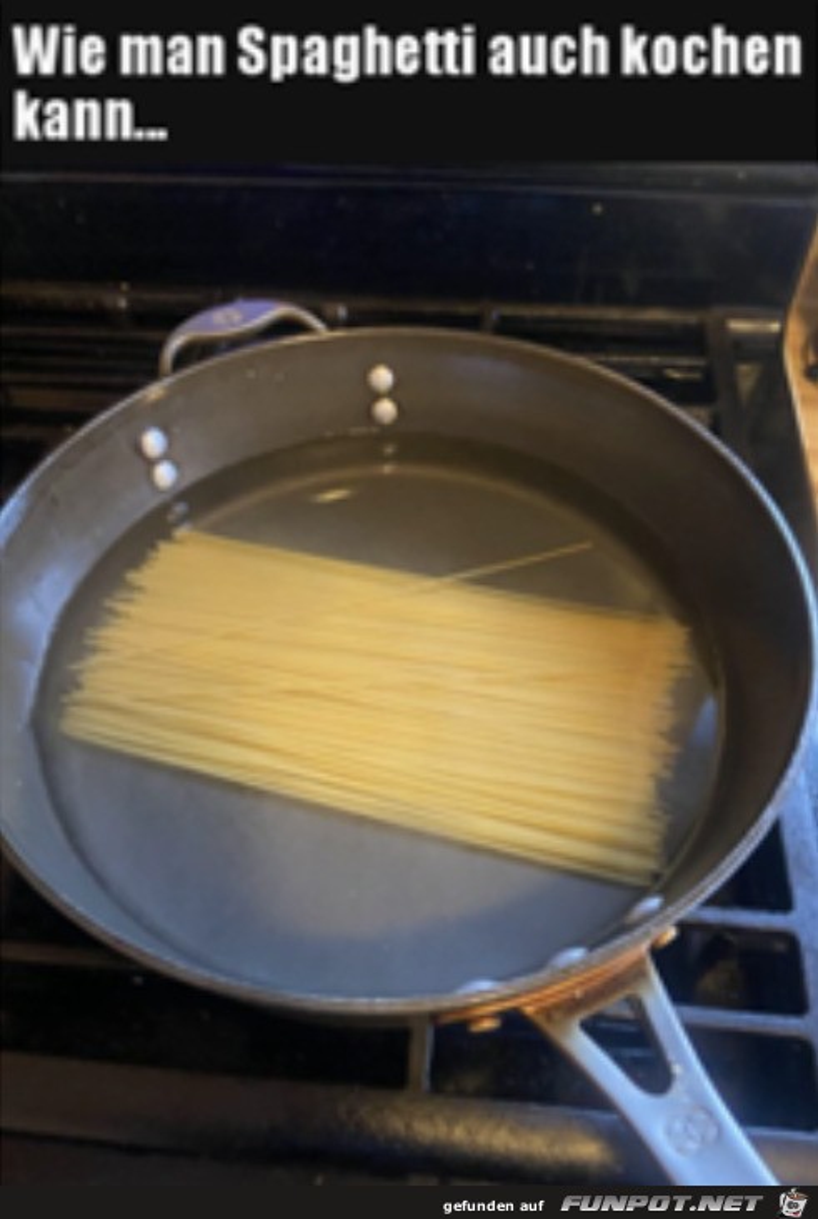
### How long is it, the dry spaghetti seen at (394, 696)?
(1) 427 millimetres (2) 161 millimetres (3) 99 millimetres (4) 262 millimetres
(4) 262 millimetres

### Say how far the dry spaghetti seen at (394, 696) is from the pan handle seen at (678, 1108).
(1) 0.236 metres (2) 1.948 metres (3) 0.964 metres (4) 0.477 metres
(1) 0.236 metres

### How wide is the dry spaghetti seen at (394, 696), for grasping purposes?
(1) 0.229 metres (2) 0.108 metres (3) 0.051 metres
(2) 0.108 metres

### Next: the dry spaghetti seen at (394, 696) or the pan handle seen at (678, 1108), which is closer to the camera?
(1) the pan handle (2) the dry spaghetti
(1) the pan handle

